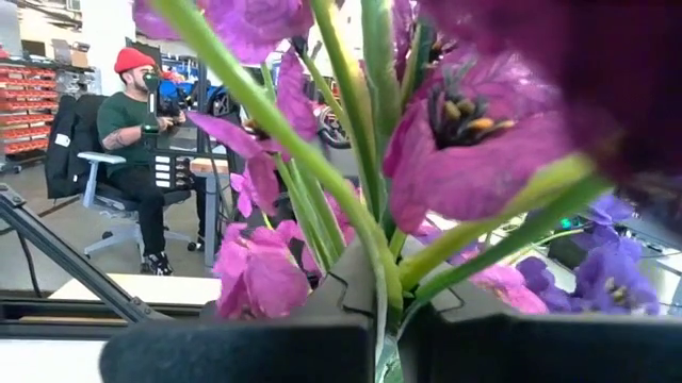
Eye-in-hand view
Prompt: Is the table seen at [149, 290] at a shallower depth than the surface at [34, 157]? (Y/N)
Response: Y

